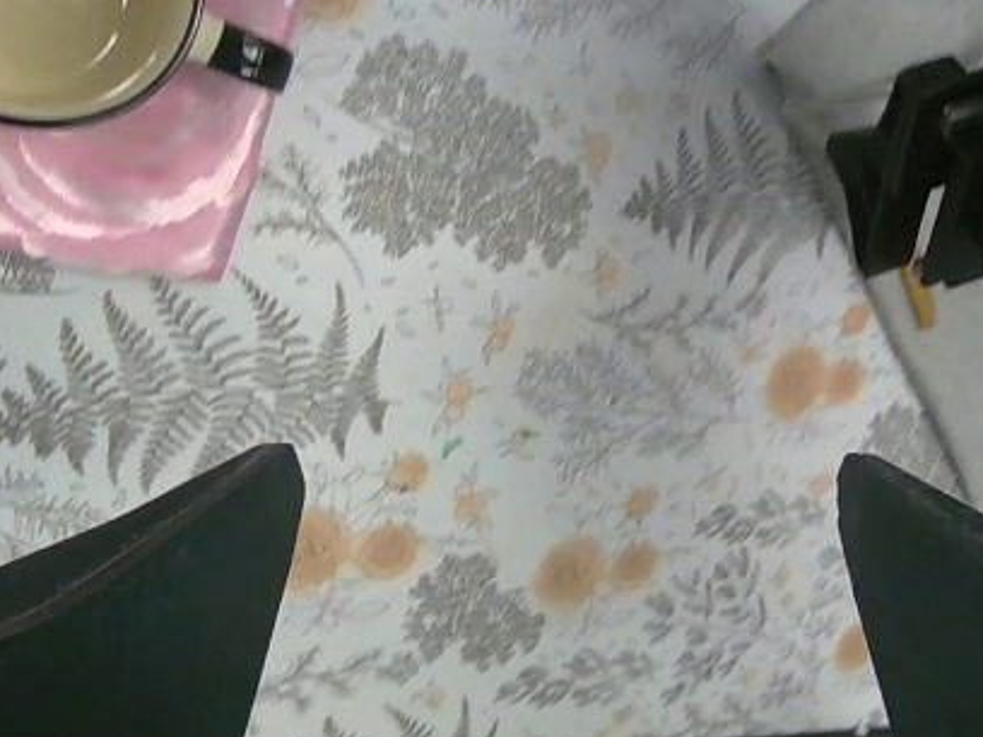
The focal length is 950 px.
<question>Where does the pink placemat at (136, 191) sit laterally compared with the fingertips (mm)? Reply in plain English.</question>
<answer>I need to move sideways to line up with the pink placemat at (136, 191), and the move is 156 mm left.</answer>
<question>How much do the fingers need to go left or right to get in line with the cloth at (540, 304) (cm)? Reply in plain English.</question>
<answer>The TCP must translate sideways to align with the cloth at (540, 304), by 1.6 cm left.</answer>
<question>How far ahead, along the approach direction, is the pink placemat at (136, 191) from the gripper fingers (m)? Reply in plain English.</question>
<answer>The approach-axis offset between the TCP and the pink placemat at (136, 191) is 0.177 m.</answer>
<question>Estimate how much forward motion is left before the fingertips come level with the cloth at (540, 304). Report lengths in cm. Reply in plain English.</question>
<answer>Only counting the approach direction, the cloth at (540, 304) is forward of the fingertip plane by 22.5 cm.</answer>
